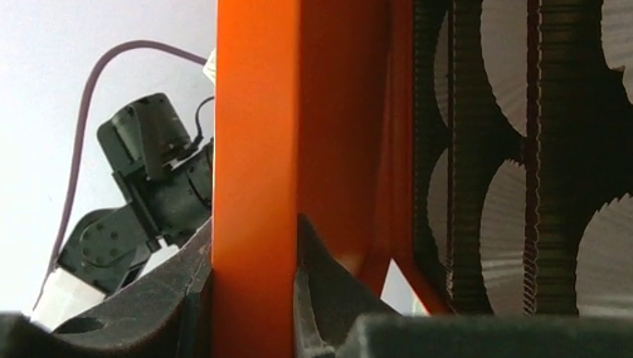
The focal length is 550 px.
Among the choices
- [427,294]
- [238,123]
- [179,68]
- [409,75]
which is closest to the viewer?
[238,123]

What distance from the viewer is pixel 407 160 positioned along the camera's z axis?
1.308ft

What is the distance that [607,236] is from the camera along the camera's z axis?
209mm

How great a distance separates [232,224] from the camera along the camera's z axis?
0.10 meters

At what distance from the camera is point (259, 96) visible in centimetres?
9.8

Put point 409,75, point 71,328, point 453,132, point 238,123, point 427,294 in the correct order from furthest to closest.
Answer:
1. point 409,75
2. point 427,294
3. point 453,132
4. point 238,123
5. point 71,328

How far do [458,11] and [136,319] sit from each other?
0.885 feet

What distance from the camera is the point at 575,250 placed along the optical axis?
21.5 cm

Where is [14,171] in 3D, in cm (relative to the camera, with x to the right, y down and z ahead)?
(-38.4, -0.9, 66.8)

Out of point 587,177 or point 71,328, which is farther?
point 587,177

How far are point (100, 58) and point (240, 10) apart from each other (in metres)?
0.60

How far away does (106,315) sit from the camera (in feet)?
0.24

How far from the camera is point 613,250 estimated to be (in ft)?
0.69

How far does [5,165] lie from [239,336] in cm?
68.3

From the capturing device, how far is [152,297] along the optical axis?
0.08m

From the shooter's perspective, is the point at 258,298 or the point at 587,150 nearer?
the point at 258,298

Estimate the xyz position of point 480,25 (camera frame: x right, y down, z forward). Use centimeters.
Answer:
(8.8, -8.3, 29.7)

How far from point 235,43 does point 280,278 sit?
0.144 feet

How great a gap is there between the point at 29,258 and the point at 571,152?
0.69 meters

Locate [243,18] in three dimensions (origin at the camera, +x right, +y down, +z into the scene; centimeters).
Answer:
(-1.4, -3.0, 9.9)

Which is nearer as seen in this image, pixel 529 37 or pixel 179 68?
pixel 529 37

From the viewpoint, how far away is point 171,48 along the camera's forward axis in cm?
63.8
